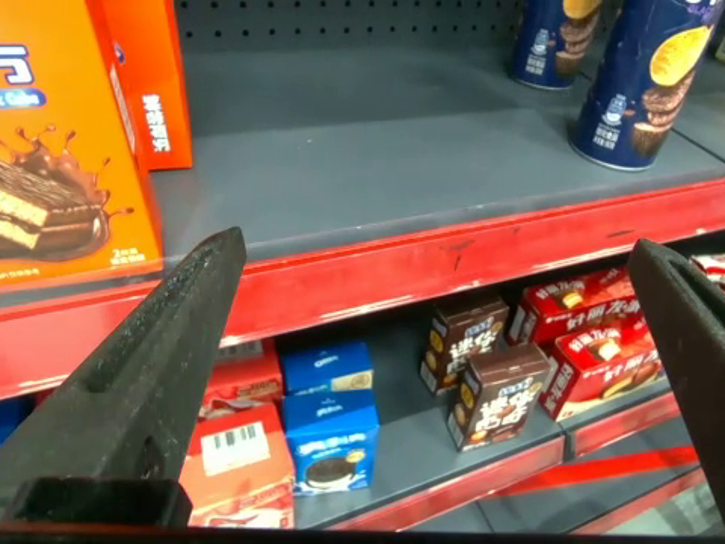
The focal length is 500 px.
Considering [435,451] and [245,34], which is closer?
[245,34]

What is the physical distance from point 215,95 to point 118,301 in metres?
0.219

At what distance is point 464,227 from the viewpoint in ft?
0.996

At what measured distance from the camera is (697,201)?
1.213 ft

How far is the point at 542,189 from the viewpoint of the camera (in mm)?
333

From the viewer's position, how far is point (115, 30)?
0.861 feet

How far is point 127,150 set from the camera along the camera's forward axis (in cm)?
20.7

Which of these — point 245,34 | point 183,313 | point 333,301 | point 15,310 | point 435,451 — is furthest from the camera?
point 435,451

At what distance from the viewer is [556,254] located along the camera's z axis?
0.337m

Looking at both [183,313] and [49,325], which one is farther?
[49,325]

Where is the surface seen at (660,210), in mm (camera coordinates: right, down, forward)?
(229, -47, 359)

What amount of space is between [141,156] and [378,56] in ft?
1.077

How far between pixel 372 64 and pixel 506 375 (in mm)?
374

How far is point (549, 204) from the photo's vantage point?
1.073 ft

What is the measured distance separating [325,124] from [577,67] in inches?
10.43

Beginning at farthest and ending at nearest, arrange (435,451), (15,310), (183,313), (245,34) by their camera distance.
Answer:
1. (435,451)
2. (245,34)
3. (15,310)
4. (183,313)

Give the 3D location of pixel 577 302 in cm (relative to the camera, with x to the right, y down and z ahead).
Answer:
(31.4, 4.5, 69.1)

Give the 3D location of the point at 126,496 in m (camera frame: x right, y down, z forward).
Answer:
(-0.032, 0.031, 0.070)

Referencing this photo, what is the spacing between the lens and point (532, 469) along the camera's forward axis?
67.0cm

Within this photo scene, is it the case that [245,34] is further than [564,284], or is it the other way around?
[564,284]

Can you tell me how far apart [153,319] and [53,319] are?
0.178m

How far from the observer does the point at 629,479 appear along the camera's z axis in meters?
1.003

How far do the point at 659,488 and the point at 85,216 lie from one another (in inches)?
47.01
